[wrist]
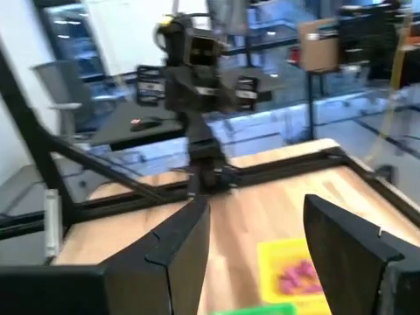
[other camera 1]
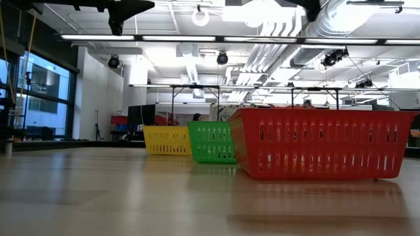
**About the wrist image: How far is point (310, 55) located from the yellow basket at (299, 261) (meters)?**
2.09

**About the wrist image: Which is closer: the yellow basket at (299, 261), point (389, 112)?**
yellow basket at (299, 261)

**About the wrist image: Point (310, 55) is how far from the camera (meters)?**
2.18

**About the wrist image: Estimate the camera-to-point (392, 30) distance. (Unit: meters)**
2.01

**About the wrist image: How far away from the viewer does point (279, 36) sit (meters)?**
3.33

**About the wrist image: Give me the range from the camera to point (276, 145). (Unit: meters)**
2.75

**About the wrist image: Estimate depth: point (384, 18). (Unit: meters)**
1.96

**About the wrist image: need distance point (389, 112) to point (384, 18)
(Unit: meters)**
1.37

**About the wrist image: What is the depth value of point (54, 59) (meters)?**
3.38

